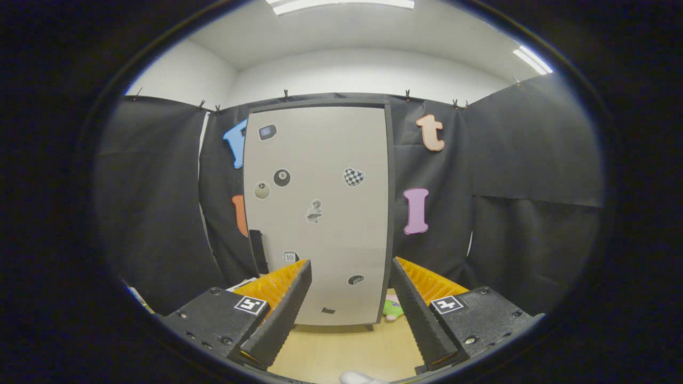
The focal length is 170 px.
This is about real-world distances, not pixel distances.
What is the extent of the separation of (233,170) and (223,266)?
2.269 feet

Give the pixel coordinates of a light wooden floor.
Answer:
[341,346]

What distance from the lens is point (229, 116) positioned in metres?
0.804

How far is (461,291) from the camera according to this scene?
0.072 metres

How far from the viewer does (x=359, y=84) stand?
3.131 feet

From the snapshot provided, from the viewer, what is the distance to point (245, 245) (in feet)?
2.561

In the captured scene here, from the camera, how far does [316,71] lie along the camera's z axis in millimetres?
964

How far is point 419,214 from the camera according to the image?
0.822 metres

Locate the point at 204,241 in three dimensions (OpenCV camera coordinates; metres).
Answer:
(-0.837, 0.318, 0.703)

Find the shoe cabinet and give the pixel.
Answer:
(320, 214)

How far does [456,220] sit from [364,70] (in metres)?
1.348

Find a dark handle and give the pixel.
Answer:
(258, 250)

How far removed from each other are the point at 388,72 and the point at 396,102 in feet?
1.512

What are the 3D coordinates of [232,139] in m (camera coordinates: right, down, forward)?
(-0.670, -0.370, 0.800)

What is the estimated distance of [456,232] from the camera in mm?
826

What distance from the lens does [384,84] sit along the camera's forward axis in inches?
37.33

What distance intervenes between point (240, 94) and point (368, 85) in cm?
102.2
